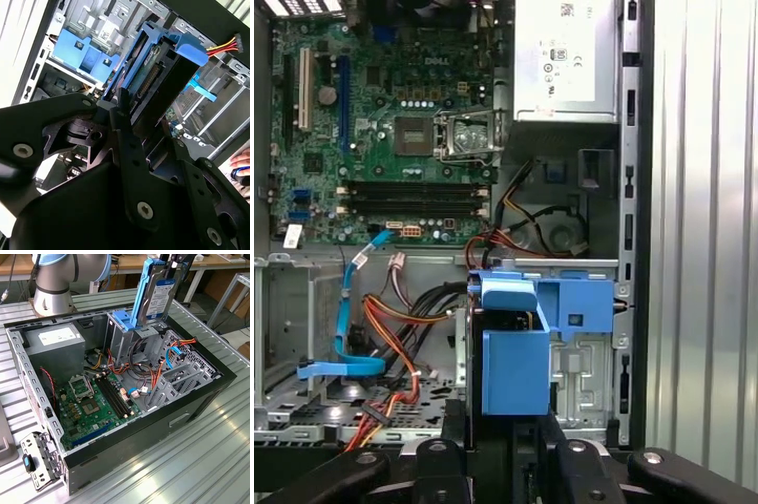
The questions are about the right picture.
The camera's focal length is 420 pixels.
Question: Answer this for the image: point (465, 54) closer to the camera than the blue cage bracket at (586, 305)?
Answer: no

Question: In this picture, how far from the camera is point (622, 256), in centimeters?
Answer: The depth is 31.4 centimeters.

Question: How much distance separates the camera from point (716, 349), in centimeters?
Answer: 49.8 centimeters from the camera.

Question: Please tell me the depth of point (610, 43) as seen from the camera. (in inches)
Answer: It's roughly 12.7 inches from the lens.

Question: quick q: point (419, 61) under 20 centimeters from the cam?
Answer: no

